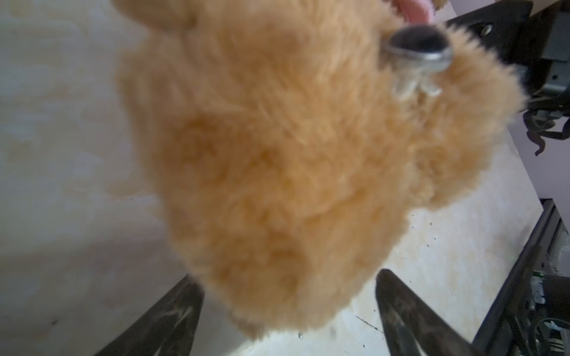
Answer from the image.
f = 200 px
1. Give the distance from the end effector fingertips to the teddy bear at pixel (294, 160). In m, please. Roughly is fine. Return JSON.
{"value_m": 0.07}
